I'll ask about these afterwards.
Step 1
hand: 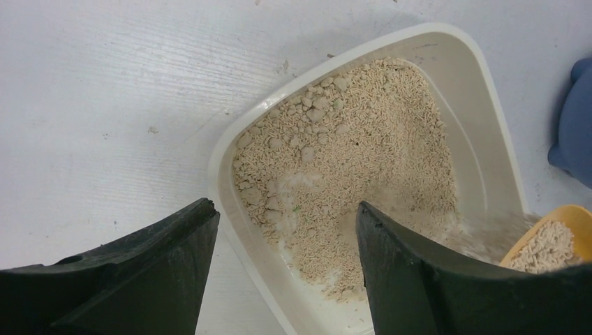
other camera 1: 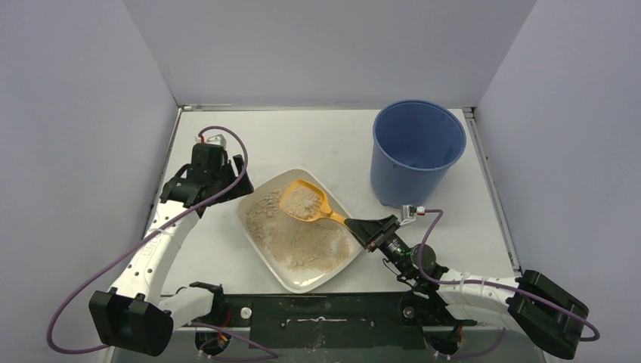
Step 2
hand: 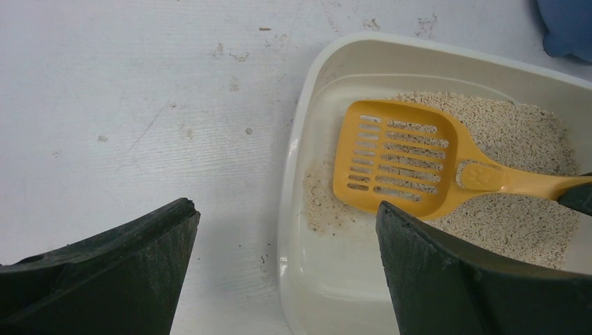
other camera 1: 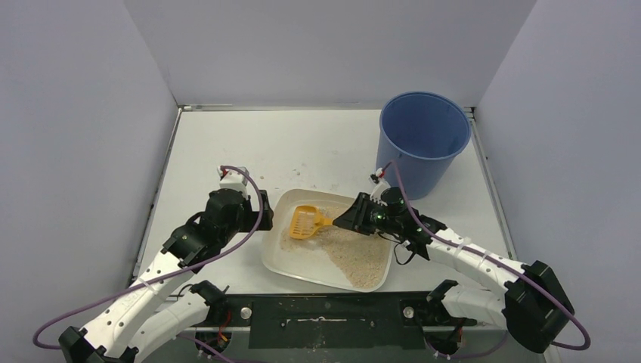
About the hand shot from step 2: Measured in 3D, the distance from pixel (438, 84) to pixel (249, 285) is 287 millimetres.
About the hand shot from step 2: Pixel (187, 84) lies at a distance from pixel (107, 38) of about 85 millimetres.
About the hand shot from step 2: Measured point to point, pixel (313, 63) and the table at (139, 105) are 172 millimetres apart.
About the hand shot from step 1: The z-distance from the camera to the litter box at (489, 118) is 296 millimetres.
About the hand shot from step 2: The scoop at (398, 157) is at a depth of 291 millimetres.
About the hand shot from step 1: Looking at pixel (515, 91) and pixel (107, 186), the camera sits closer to pixel (107, 186).
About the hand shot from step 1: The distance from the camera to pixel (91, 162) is 278 millimetres.
